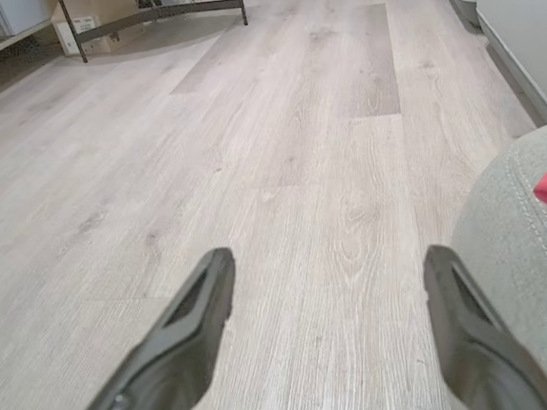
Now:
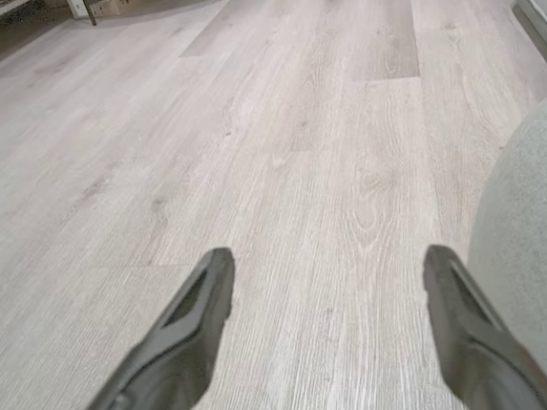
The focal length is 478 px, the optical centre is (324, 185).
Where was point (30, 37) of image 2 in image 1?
[21, 74]
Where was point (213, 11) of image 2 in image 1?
[202, 50]
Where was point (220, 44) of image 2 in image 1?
[209, 82]
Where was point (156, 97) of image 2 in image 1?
[147, 134]
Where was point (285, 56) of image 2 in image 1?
[273, 94]
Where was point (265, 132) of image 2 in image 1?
[255, 167]
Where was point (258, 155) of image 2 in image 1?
[248, 190]
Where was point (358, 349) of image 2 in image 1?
[346, 374]
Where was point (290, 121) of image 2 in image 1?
[278, 157]
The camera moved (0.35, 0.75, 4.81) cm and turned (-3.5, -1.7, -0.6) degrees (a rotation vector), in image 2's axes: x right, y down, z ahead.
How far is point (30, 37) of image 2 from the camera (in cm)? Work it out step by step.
Same point in image 1: (21, 74)
Lens distortion: small
Corrected for the turn = (21, 74) rotated by (3.5, 1.7, 0.6) degrees = (37, 42)
Parallax in x = 37 - 30 = 7 px, too small to triangulate
Depth: about 204.3 cm
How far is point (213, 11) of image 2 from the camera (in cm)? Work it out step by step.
Same point in image 1: (202, 50)
Lens distortion: small
Corrected for the turn = (202, 50) rotated by (3.5, 1.7, 0.6) degrees = (216, 18)
Parallax in y = 18 - 11 = 7 px, too small to triangulate
Depth: about 191.5 cm
